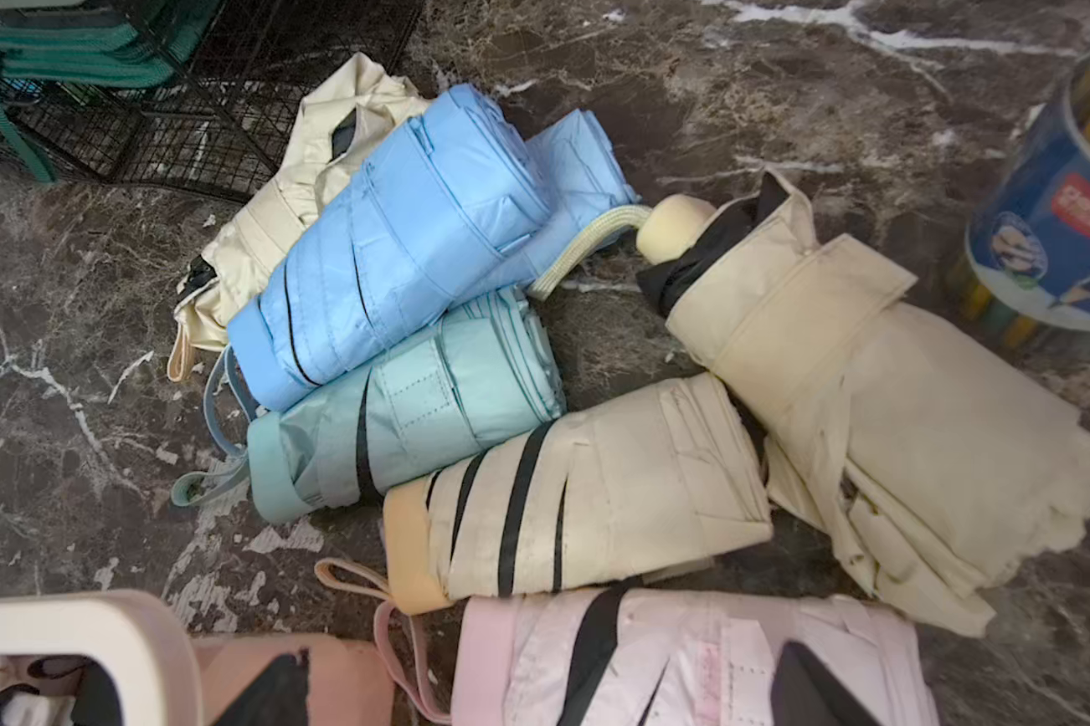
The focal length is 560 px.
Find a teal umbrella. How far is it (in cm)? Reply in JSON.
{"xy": [408, 401], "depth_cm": 24.9}
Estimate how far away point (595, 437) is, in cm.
22.0
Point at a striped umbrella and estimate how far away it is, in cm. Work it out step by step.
Location: (580, 488)
Endpoints: (388, 574), (756, 446)
Apparent span = √((756 − 388)² + (574 − 446)²) = 390 px
Real span ≈ 15.6 cm
Distance from the camera = focal length × real span ÷ apparent span = 560 × 15.6 ÷ 390 = 22.4 cm
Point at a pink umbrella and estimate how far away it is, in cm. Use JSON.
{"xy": [714, 697], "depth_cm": 17.7}
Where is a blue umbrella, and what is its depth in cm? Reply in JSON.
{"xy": [408, 246], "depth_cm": 23.4}
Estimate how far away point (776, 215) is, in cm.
20.9
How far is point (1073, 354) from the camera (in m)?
0.206
